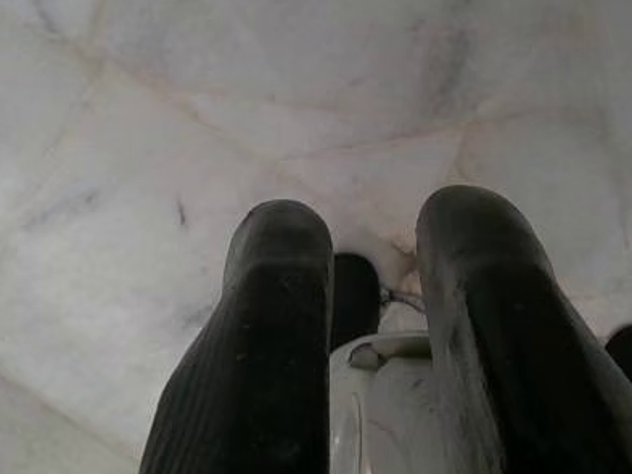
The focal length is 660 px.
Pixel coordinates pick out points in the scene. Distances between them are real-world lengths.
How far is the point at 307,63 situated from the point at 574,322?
0.579m

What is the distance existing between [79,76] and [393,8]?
31.3 cm

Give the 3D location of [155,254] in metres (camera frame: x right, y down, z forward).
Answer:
(-0.156, 0.017, 0.649)

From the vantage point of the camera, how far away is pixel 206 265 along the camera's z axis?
25.55 inches

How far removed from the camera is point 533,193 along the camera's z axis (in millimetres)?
640

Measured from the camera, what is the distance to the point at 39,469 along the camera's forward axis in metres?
0.669

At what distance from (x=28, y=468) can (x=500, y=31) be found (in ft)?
2.086

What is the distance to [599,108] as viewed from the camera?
635 millimetres

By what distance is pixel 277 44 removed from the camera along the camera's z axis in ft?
2.068

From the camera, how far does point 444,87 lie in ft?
2.075

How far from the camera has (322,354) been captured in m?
0.078

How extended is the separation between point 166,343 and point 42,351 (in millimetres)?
122

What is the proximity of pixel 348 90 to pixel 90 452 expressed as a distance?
0.438 m

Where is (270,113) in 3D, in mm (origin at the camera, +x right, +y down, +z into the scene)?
(-43, -121, 635)

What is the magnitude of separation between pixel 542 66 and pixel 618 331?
0.274m

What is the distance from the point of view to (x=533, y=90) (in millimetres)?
633

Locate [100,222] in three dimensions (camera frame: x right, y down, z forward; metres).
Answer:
(-0.210, -0.015, 0.648)

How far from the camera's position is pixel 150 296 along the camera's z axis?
0.653 m
